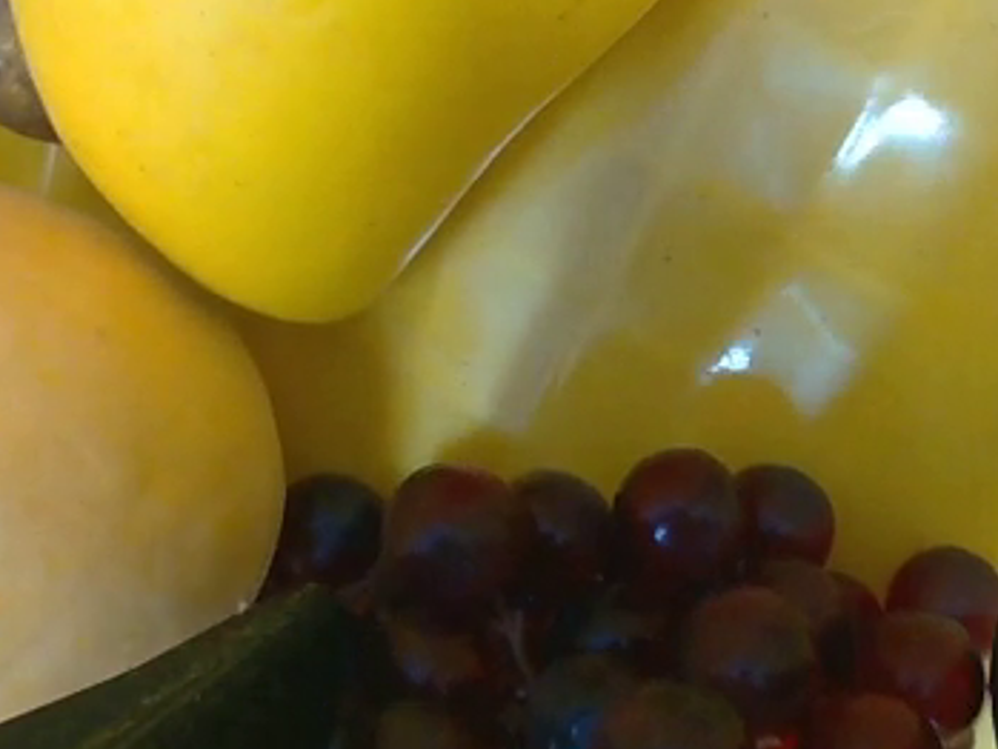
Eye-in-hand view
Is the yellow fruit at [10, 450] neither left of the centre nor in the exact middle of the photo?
no

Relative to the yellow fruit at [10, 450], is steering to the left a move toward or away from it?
toward

